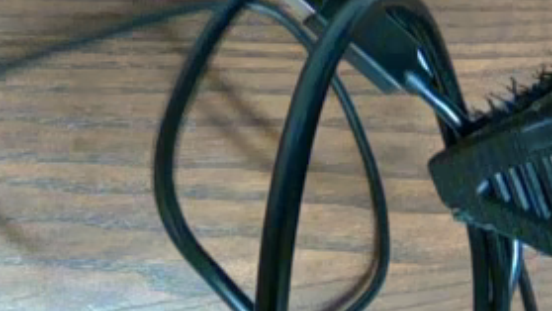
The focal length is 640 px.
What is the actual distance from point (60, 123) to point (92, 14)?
4.0 centimetres

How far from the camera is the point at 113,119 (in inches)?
8.96

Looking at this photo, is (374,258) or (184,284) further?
(374,258)

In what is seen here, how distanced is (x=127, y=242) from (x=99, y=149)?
0.113ft

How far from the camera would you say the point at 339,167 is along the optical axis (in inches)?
9.94

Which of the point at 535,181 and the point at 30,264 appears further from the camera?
the point at 30,264

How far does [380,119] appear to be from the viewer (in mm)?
258

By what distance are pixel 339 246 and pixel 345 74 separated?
6.7 cm

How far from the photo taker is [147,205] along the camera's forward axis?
0.23 m

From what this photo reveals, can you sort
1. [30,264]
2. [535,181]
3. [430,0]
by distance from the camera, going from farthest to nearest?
[430,0], [30,264], [535,181]

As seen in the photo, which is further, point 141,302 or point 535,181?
point 141,302

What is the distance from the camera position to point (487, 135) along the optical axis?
15.0cm

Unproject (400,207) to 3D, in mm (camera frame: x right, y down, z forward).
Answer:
(50, 21, 260)

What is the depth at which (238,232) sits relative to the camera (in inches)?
9.46

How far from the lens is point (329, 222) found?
0.25 meters

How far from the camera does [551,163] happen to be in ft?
0.45

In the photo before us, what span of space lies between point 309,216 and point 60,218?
0.09 meters

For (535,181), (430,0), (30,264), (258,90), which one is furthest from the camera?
(430,0)

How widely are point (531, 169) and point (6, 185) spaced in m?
0.17

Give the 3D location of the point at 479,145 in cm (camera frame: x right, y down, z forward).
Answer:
(4.7, -0.2, 15.1)

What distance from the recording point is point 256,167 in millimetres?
243

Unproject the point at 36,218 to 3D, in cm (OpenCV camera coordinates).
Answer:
(-8.2, 2.2, 21.9)
